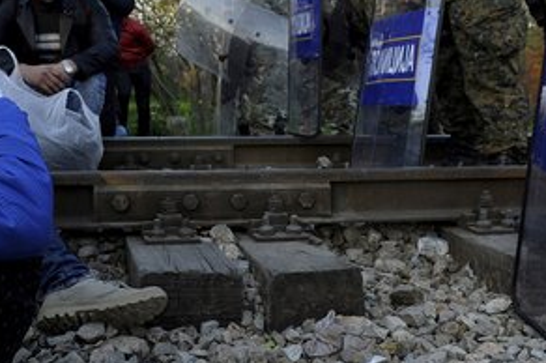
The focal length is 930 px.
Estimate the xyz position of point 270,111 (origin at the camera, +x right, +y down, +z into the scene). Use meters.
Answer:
(-0.03, -0.57, 7.59)

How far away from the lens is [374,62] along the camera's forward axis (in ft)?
16.4

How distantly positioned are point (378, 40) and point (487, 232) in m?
1.55

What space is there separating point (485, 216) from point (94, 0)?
3.41m

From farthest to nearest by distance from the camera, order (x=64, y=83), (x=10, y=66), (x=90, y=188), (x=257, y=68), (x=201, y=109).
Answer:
1. (x=201, y=109)
2. (x=257, y=68)
3. (x=64, y=83)
4. (x=10, y=66)
5. (x=90, y=188)

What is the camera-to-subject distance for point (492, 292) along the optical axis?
3.44 meters

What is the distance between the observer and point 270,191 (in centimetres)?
393

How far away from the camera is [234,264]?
10.3 feet

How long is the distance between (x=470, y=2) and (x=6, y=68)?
95.1 inches

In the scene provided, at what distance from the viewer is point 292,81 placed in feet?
21.1

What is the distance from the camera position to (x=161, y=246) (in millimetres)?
3409

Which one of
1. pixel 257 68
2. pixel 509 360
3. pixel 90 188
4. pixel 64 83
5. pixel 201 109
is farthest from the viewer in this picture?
pixel 201 109

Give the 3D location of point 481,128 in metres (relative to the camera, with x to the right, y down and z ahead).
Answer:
(1.14, -0.30, 5.16)

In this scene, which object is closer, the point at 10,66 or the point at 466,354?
the point at 466,354

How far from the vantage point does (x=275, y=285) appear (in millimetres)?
2979

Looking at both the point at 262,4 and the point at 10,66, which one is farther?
the point at 262,4

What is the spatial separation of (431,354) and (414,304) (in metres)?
0.42

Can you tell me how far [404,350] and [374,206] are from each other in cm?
125

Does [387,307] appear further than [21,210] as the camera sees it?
Yes

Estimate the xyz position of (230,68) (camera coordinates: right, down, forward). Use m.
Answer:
(-0.36, -0.97, 7.90)

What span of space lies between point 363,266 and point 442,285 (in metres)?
0.32

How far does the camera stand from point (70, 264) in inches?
122

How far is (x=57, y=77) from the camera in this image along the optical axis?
5.48 meters
